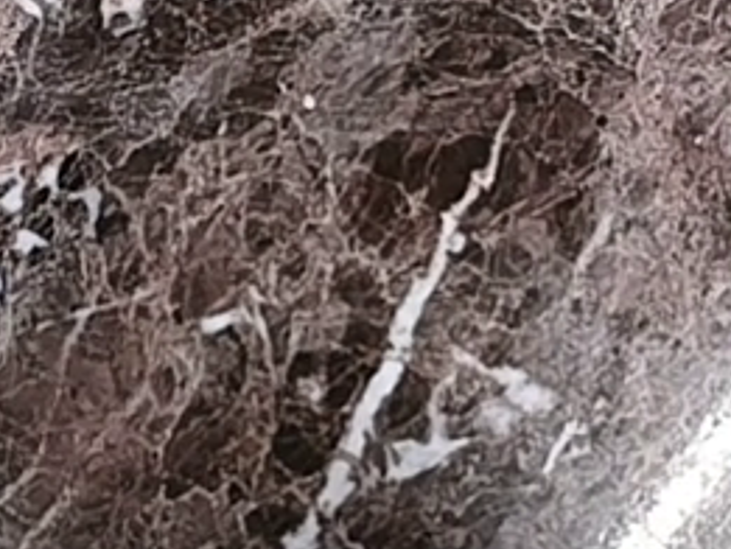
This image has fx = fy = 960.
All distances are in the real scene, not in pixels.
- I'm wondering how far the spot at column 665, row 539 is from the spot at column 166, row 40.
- 0.173 m
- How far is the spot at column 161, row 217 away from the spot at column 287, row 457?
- 0.063 m
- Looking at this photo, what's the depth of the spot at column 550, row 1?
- 0.241 m
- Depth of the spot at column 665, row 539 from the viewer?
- 0.226 m
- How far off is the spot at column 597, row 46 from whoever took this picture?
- 0.241 m
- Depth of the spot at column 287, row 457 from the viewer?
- 0.216 m
